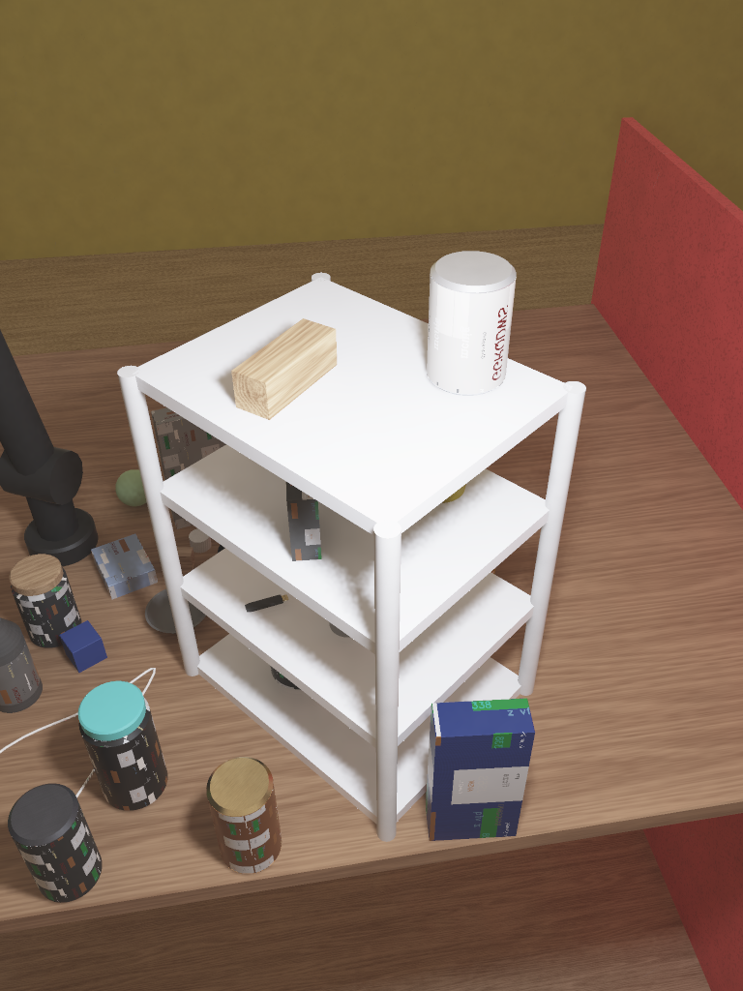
By my estimate, the box at 477,767 is 88 cm from the camera.
The can at 55,842 appears at a camera distance of 85 cm.
The range offset of the surface at 518,767 beyond the surface at 447,459 is 14 cm.
